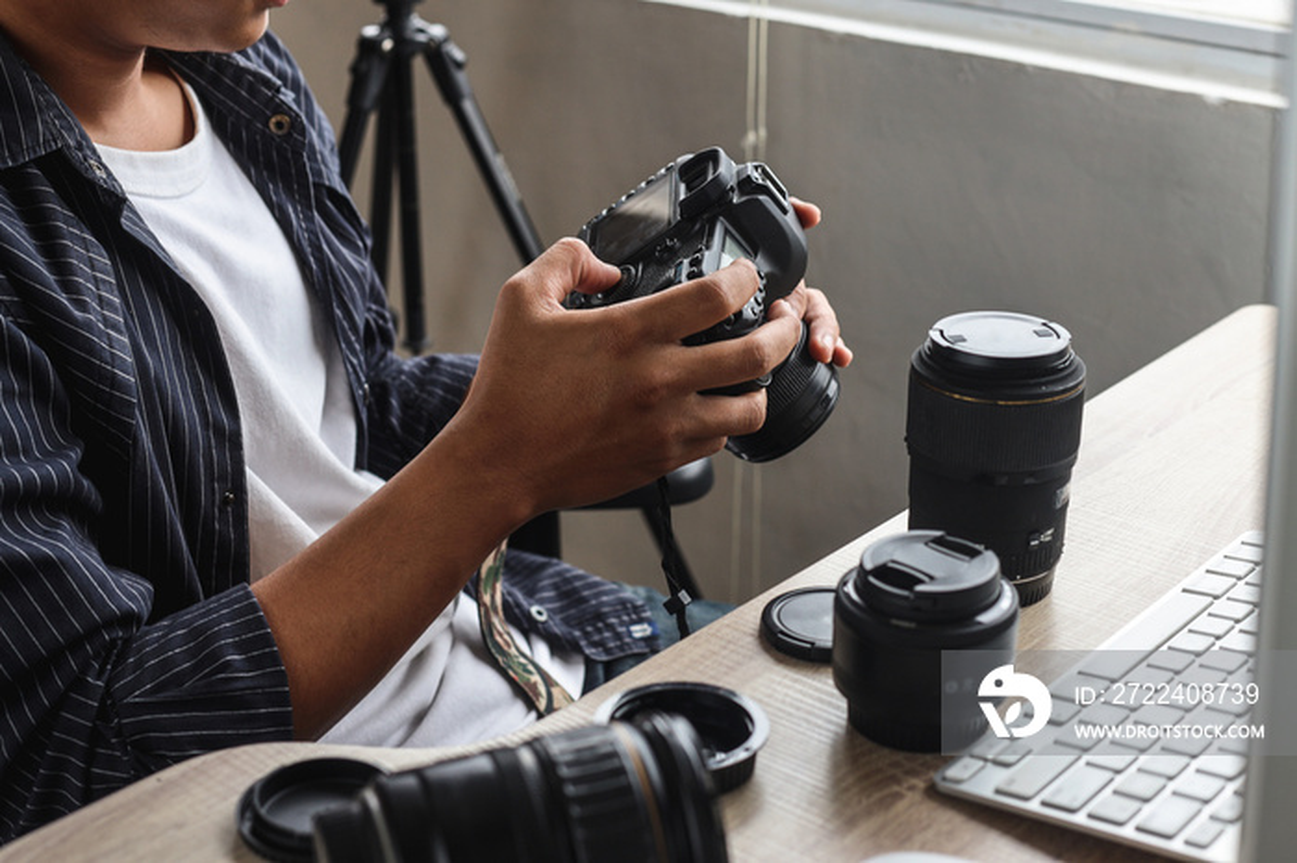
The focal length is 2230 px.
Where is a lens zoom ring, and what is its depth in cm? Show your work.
Pixel: (992, 430)
Edges: (906, 425), (1079, 437)
Span in pixels = √((1079 - 906)² + (437 - 425)²) = 173 px
Physical span ≈ 8.0 cm
Depth = focal length × physical span / span in pixels = 2230 × 8.0 / 173 = 103.1 cm
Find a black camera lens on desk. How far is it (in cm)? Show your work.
Pixel: (995, 437)
Edges: (984, 312), (1025, 604)
Span in pixels = √((1025 - 984)² + (604 - 312)²) = 295 px
Physical span ≈ 13.8 cm
Depth = focal length × physical span / span in pixels = 2230 × 13.8 / 295 = 104.3 cm
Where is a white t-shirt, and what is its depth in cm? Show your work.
Pixel: (310, 432)
Edges: (188, 87), (465, 737)
Span in pixels = √((465 - 188)² + (737 - 87)²) = 707 px
Physical span ≈ 39.9 cm
Depth = focal length × physical span / span in pixels = 2230 × 39.9 / 707 = 125.9 cm
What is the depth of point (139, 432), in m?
1.124
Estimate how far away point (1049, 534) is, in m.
1.060
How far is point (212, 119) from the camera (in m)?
1.328
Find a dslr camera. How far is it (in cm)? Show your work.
Pixel: (701, 245)
Edges: (656, 175), (816, 430)
Span in pixels = √((816 - 656)² + (430 - 175)²) = 301 px
Physical span ≈ 14.9 cm
Depth = focal length × physical span / span in pixels = 2230 × 14.9 / 301 = 110.4 cm
